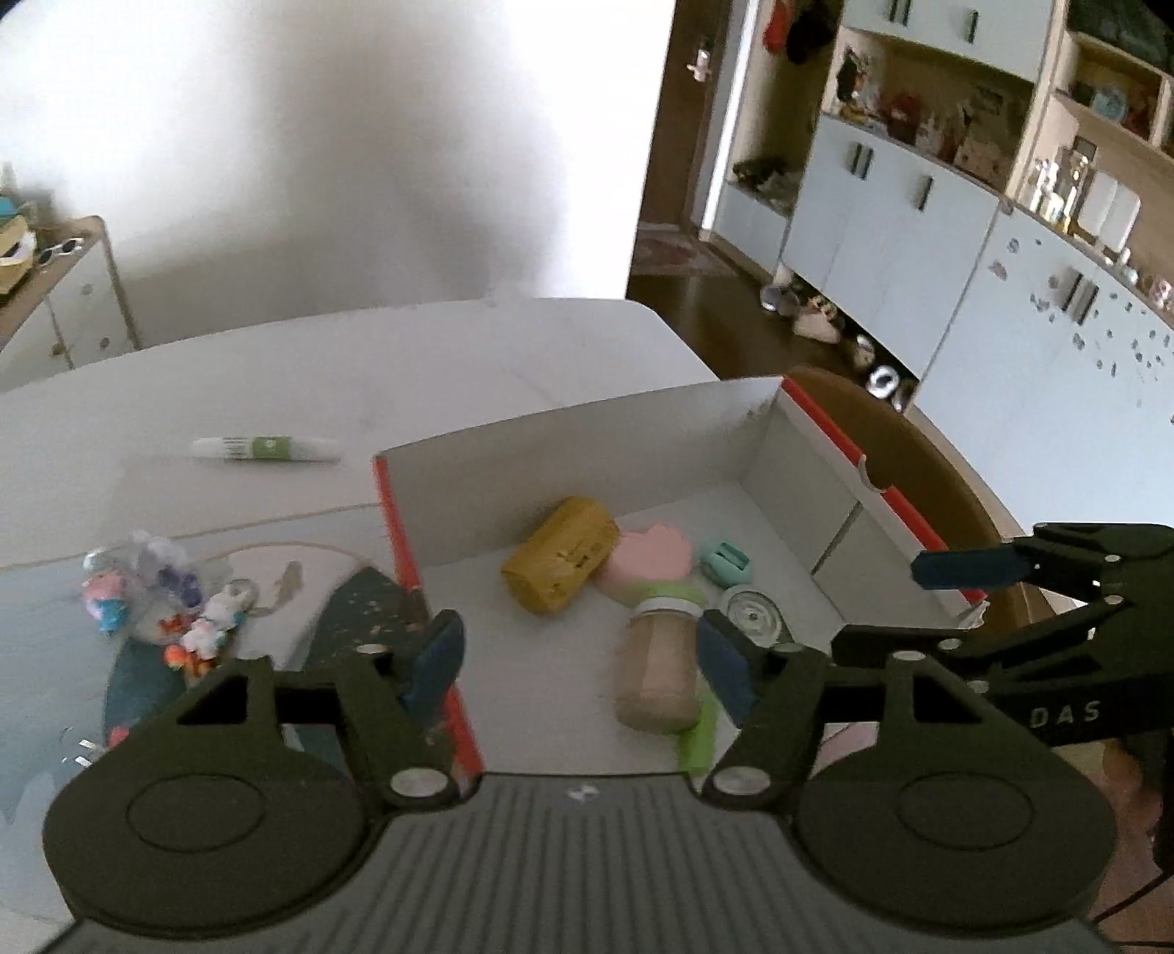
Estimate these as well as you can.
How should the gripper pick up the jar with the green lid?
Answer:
Grip it gently around its sides
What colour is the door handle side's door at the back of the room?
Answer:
Brown
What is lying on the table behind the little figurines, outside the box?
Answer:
A white marker with a green label
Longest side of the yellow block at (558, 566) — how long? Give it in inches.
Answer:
around 3.1 inches
